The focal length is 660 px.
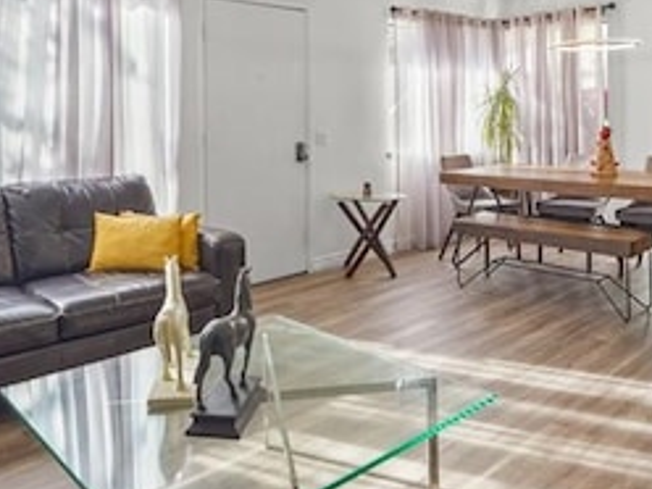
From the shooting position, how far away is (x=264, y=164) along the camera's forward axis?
4912 mm

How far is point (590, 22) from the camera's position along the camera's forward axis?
18.8 ft

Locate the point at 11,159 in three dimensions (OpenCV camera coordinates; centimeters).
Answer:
(-171, -49, 355)

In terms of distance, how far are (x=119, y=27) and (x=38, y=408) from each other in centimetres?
257

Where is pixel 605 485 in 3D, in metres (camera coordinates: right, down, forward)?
(0.91, 0.75, 2.38)

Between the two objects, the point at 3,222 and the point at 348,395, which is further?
the point at 3,222

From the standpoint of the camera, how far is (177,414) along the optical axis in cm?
198

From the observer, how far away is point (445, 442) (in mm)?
2678

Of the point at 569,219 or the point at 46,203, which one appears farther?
the point at 569,219

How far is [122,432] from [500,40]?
5.67 metres

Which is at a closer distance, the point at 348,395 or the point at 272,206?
the point at 348,395

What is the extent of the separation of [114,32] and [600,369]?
3.17m

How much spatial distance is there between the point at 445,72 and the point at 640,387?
12.1 ft

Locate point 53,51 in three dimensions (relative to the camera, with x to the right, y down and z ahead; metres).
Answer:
(-1.53, -1.10, 3.55)

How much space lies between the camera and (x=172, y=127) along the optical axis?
4.20 meters

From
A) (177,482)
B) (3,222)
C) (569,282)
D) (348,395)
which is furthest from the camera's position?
(569,282)

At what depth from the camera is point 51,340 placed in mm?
2852

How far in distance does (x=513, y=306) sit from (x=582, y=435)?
5.49 ft

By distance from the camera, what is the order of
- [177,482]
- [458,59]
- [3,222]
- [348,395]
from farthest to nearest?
[458,59], [3,222], [348,395], [177,482]

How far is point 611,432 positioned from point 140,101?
3.07 m

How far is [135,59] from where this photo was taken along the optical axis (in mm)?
3999

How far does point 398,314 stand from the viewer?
423 centimetres

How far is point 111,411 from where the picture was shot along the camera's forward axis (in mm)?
1992
